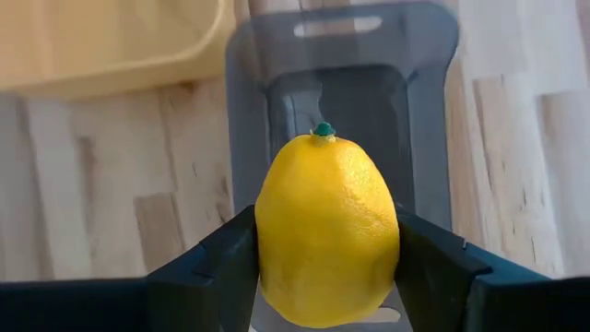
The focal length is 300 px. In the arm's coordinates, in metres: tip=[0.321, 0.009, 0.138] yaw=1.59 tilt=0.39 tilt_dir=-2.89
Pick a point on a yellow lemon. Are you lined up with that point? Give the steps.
Yellow lemon: at (328, 230)
Where the gripper would land: (330, 218)
Offset right in the picture ≈ -0.001 m
Offset up in the picture ≈ 0.001 m
Picture right, in the arm's axes = (cos(yaw), sin(yaw)) = (cos(1.59), sin(1.59)) = (-0.019, 1.000)
Picture up, in the arm's axes = (-sin(yaw), cos(yaw)) = (-1.000, -0.019)
Move = offset right × picture right + offset up × picture up = -0.001 × (-0.019, 1.000) + 0.001 × (-1.000, -0.019) = (-0.001, -0.001) m
Goal = tip + move = (0.321, 0.009) + (-0.001, -0.001) = (0.320, 0.008) m
Length of the move = √((-0.001)² + (-0.001)²) = 0.001 m
Lined up (within 0.02 m)? 0.001 < 0.02, so yes
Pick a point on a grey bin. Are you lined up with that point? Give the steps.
Grey bin: at (341, 110)
Where the gripper would land: (330, 218)
Offset right in the picture ≈ 0.009 m
Offset up in the picture ≈ 0.071 m
Picture right, in the arm's axes = (cos(yaw), sin(yaw)) = (cos(1.59), sin(1.59)) = (-0.019, 1.000)
Picture up, in the arm's axes = (-sin(yaw), cos(yaw)) = (-1.000, -0.019)
Move = offset right × picture right + offset up × picture up = 0.009 × (-0.019, 1.000) + 0.071 × (-1.000, -0.019) = (-0.071, 0.008) m
Goal = tip + move = (0.321, 0.009) + (-0.071, 0.008) = (0.250, 0.017) m
Length of the move = √((-0.071)² + 0.008²) = 0.071 m
Lined up (within 0.02 m)? 0.071 ≥ 0.02, so no
